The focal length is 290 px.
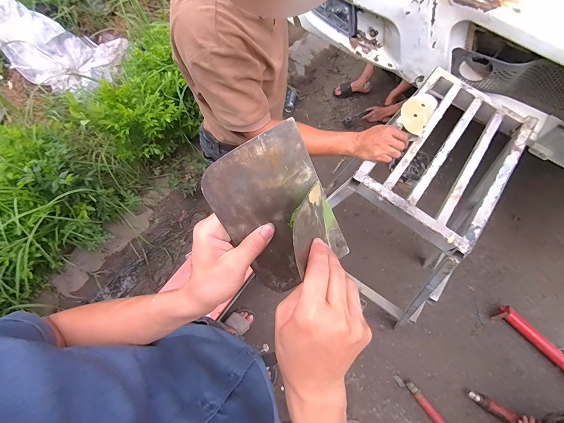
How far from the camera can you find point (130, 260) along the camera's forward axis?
60.22 inches

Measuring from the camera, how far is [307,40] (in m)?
2.12

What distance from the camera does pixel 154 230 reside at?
1611mm

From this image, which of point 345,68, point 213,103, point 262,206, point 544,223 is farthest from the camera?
point 345,68

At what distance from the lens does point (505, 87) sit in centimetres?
93.6

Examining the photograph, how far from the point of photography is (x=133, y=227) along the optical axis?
5.117 ft

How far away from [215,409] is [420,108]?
0.74 meters

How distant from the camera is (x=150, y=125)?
1294 millimetres

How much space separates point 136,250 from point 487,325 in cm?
184.3

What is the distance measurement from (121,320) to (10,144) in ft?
4.12

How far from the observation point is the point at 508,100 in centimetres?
97.3

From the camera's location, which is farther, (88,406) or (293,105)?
(293,105)

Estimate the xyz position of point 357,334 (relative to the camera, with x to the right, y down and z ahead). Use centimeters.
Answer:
(6.6, 10.8, 25.2)

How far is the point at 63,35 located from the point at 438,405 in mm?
2839

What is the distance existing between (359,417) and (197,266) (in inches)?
54.37

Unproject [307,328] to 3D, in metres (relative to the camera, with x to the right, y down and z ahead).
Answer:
(0.022, 0.098, 0.241)

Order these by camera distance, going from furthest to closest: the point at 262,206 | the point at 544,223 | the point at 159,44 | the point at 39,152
1. the point at 544,223
2. the point at 159,44
3. the point at 39,152
4. the point at 262,206

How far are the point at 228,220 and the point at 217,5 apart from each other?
1.410 feet

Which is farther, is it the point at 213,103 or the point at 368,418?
the point at 368,418

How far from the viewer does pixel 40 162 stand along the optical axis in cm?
111.3

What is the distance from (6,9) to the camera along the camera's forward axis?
5.439 feet

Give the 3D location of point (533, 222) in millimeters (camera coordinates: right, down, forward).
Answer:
(1453, 62, 1656)

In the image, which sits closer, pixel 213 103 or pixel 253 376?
pixel 253 376
